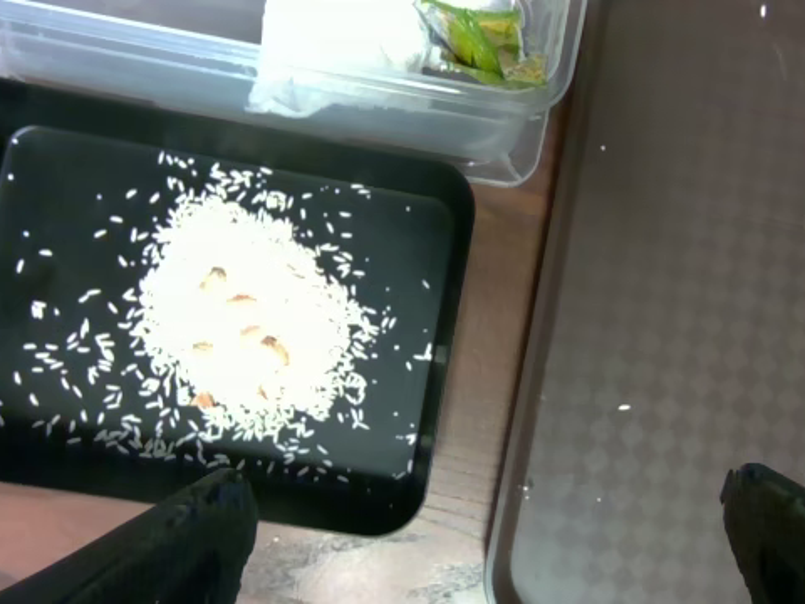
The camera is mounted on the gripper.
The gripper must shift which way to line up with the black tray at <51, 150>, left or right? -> left
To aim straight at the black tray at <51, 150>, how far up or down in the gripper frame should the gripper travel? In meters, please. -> up 0.016
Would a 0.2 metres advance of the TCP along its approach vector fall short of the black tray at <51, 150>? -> Yes.
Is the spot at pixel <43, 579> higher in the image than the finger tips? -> No.
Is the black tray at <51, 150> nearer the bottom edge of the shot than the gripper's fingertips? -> No.
